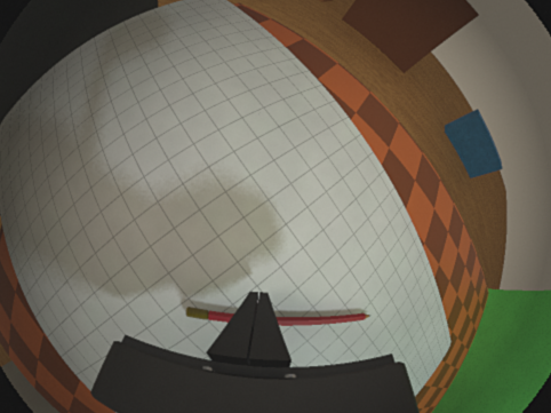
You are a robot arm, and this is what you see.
1. Quick one: depth of the pencil seen at (281,319)? I need it in metres. Round it. Just the number.
0.12
2. Quick one: depth of the spot at (239,86)? I need it in metres. Round it. Just the number.
0.14
3. Quick one: depth of the spot at (432,259)? I need it in metres. Round it. Just the number.
0.18
4. Quick one: depth of the spot at (281,237)? I need it in metres. Round it. Just the number.
0.14
5. Quick one: depth of the spot at (266,159)? I need it in metres. Round it. Just the number.
0.14
6. Quick one: depth of the spot at (250,47)? I need it in metres. Round it. Just the number.
0.15
